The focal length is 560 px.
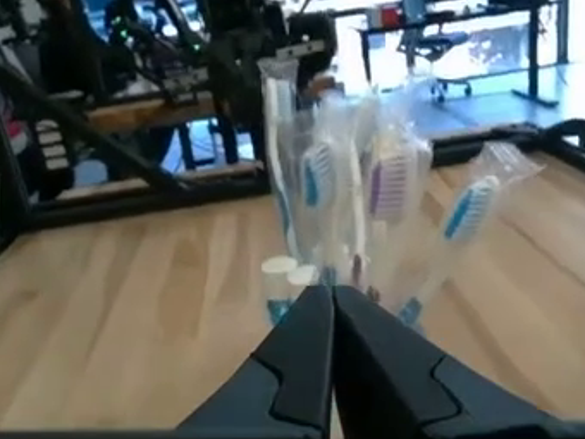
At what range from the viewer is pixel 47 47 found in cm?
206.9

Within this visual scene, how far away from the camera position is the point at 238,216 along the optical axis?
0.693 metres

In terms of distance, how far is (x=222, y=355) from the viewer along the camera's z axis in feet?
1.397

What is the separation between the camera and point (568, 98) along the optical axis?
3.738m

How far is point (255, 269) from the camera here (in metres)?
0.552

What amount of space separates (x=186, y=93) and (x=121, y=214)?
1.020 meters

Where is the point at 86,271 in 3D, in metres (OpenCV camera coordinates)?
(-0.223, 0.056, 0.603)

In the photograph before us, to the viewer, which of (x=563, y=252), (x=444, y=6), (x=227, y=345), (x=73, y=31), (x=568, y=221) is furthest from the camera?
(x=444, y=6)

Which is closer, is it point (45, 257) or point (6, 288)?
point (6, 288)

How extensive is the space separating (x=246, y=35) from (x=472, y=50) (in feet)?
13.599

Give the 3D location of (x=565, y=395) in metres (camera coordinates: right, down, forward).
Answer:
(0.164, 0.106, 0.337)

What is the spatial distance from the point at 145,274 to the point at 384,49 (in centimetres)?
407.5

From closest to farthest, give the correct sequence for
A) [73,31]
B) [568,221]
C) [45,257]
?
1. [568,221]
2. [45,257]
3. [73,31]

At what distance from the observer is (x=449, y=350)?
39.2cm

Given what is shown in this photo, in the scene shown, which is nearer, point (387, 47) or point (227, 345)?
point (227, 345)

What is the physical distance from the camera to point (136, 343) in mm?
457

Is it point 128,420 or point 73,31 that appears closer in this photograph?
point 128,420

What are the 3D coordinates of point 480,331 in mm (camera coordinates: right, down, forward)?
(137, 81, 408)

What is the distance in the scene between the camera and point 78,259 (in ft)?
2.091

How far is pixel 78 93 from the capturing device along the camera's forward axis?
1951 mm

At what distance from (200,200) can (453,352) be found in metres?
0.445

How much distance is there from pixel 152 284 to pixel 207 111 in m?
1.200

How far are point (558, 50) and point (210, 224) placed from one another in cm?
440.3
